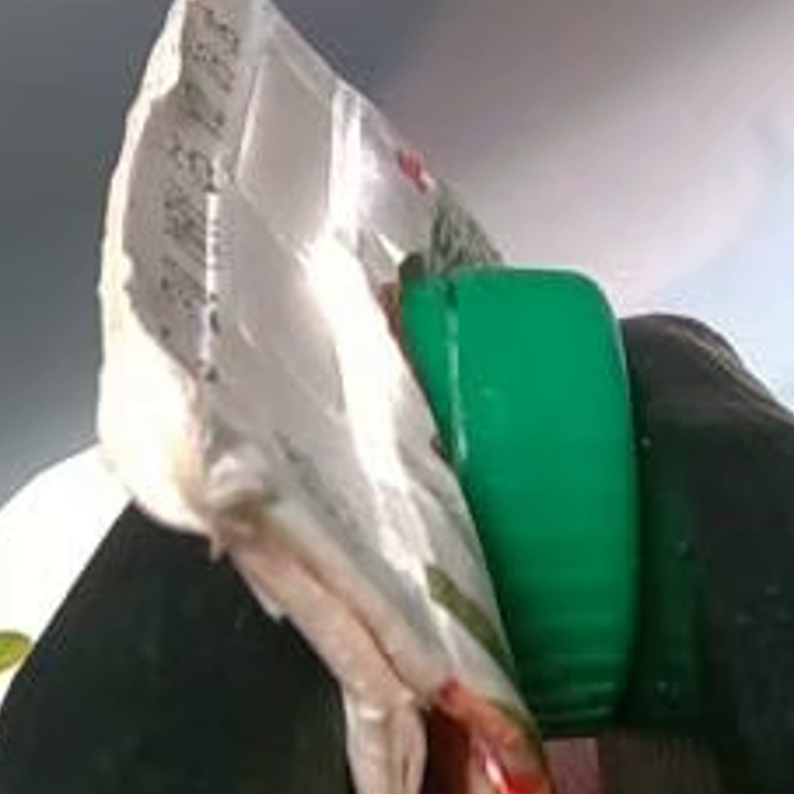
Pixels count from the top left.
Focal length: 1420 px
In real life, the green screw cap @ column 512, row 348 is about 2.4 centimetres long.
